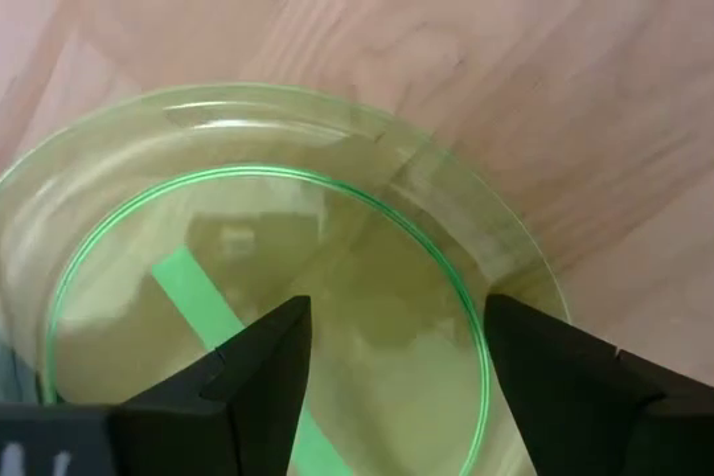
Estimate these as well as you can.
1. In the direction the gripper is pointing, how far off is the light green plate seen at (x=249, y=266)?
It's 1.9 centimeters.
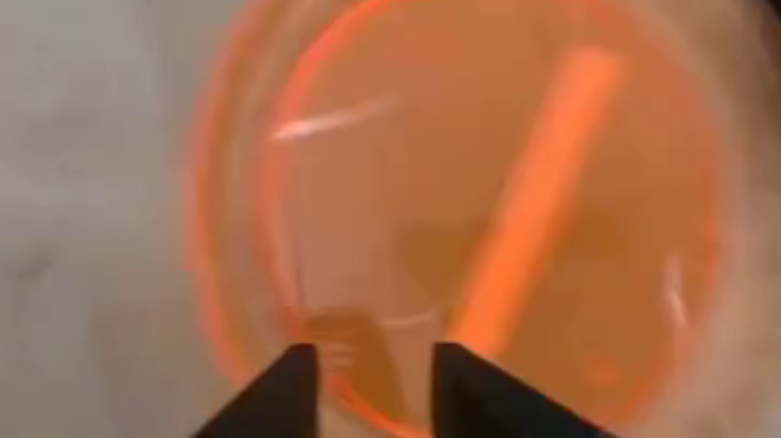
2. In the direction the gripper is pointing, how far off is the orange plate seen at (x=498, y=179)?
It's 6.2 centimeters.
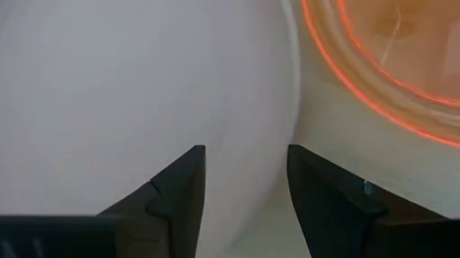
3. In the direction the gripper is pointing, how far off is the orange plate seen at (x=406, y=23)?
It's 2.1 centimeters.
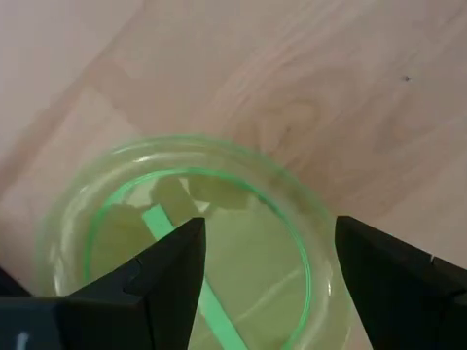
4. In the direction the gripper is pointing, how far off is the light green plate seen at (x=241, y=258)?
It's 4.0 centimeters.
